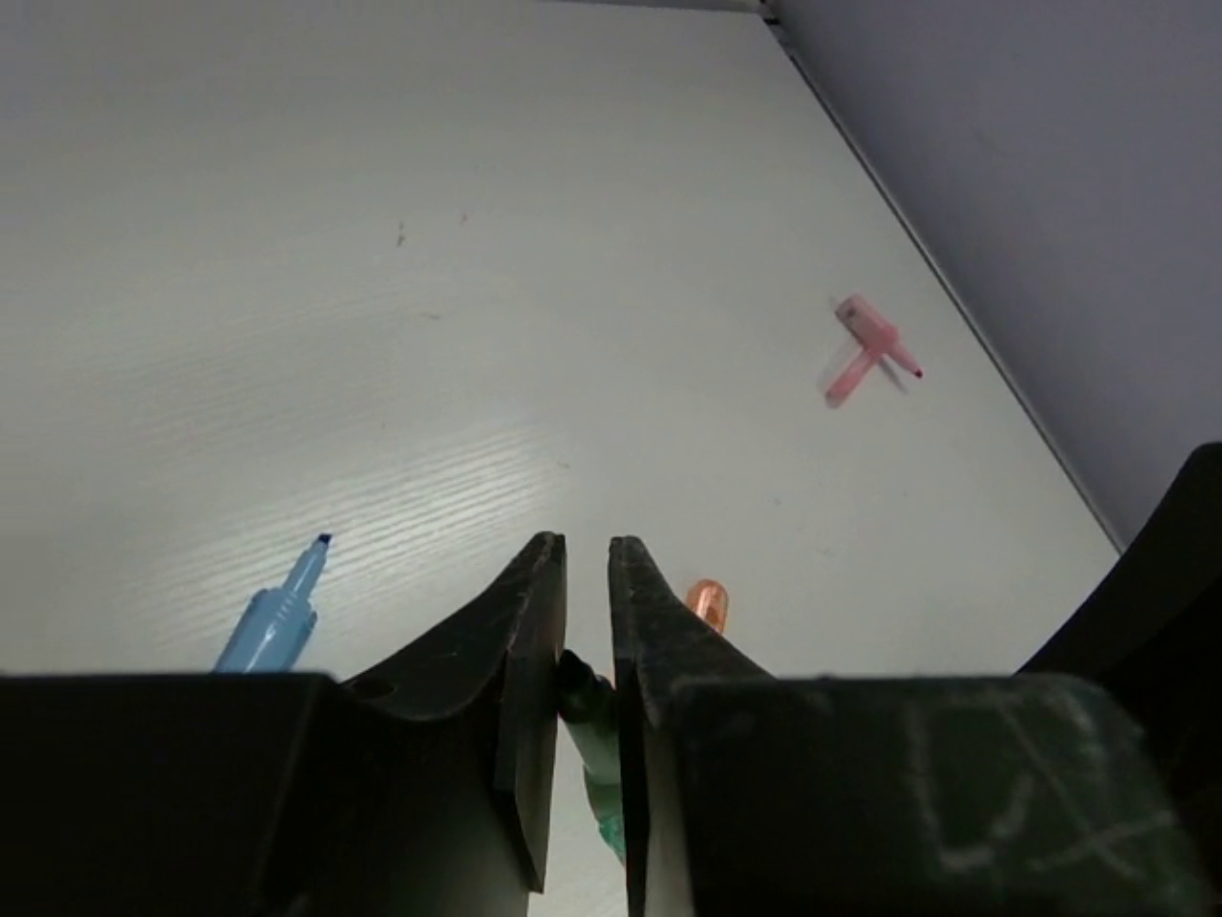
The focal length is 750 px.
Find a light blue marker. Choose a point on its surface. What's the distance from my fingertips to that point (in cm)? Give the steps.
Where the fingertips would meet: at (586, 551), depth ≈ 14.9 cm
Light blue marker: at (277, 621), depth ≈ 29.3 cm
Forward = object depth - fingertip depth = 29.3 - 14.9 = 14.4 cm
Right of the fingertips ≈ -12.8 cm
Down from the fingertips ≈ 4.4 cm
Straight-line distance = sqrt(forward^2 + right^2 + down^2) = sqrt(14.4^2 + (-12.8)^2 + 4.4^2) = 19.8 cm
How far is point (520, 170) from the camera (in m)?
0.470
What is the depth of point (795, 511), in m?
0.458
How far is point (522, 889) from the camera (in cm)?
9.2
